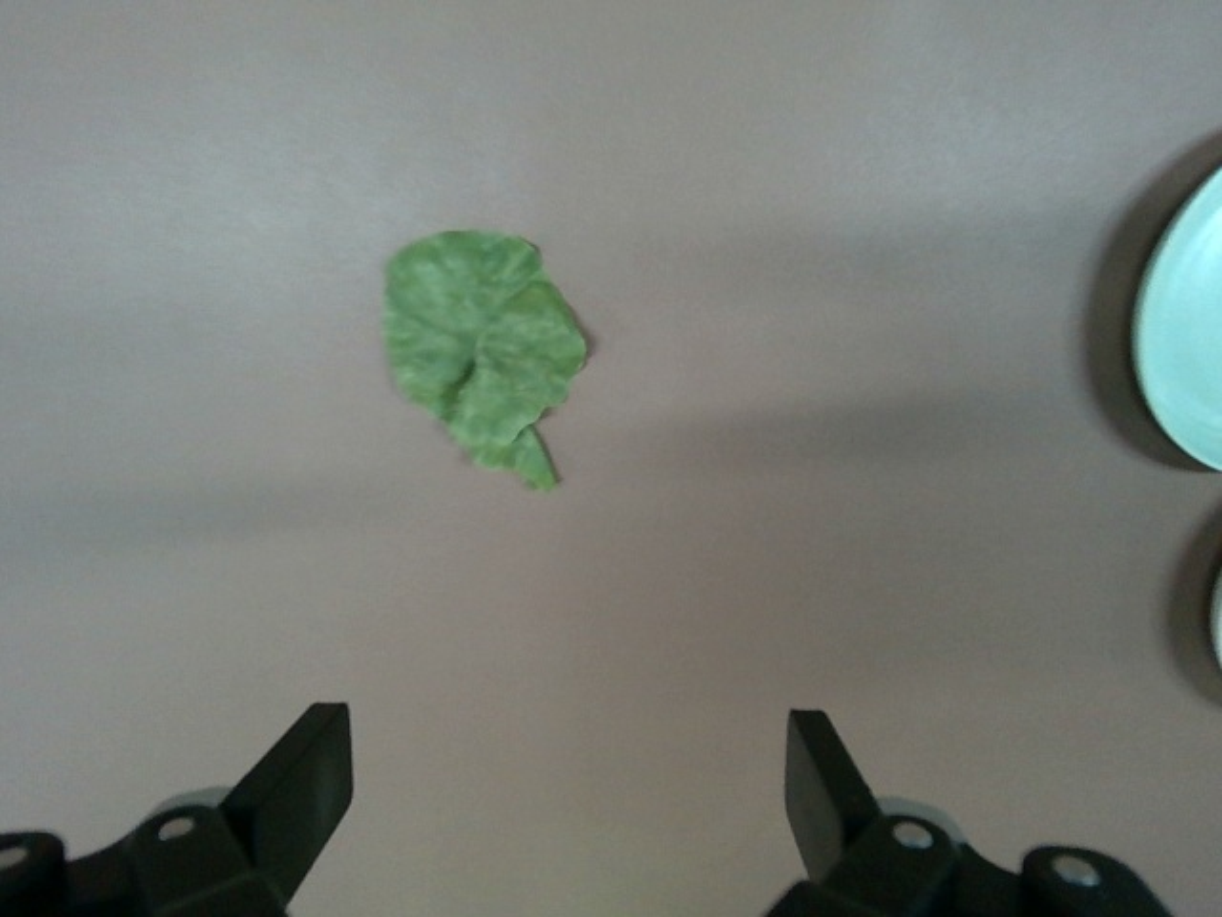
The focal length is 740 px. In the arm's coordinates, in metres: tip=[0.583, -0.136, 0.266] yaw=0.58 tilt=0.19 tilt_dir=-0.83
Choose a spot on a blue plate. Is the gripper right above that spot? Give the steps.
Blue plate: pixel (1177, 323)
Spot straight below the gripper: (584, 448)
Gap right in the picture ≈ 0.331 m
Gap up in the picture ≈ 0.065 m
Picture right, in the arm's axes = (cos(yaw), sin(yaw)) = (cos(0.58), sin(0.58)) = (0.836, 0.548)
Picture up, in the arm's axes = (-sin(yaw), cos(yaw)) = (-0.548, 0.836)
Move = gap right · picture right + gap up · picture up = 0.331 · (0.836, 0.548) + 0.065 · (-0.548, 0.836) = (0.241, 0.236) m
New position = tip + move = (0.583, -0.136) + (0.241, 0.236) = (0.824, 0.100) m
Distance to move = √(0.241² + 0.236²) = 0.337 m
Lined up (within 0.02 m)? 0.337 ≥ 0.02, so no
